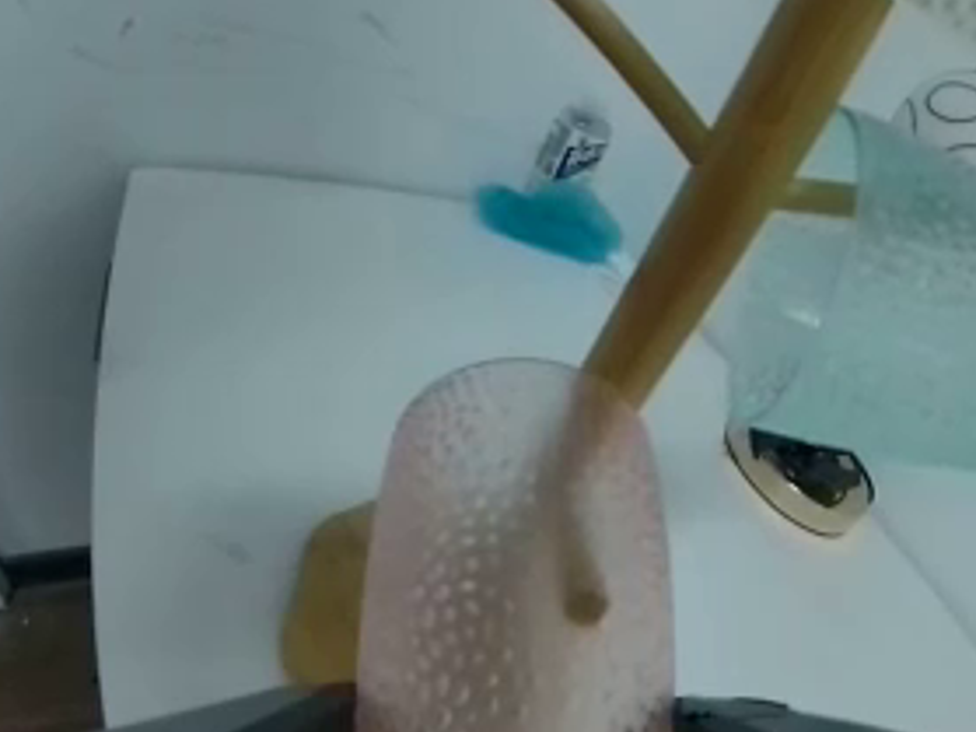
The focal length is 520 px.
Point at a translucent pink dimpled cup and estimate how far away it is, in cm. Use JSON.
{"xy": [512, 726], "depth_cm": 7.2}
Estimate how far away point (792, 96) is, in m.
0.09
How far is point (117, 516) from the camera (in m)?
0.21
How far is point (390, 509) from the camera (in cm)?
10.1
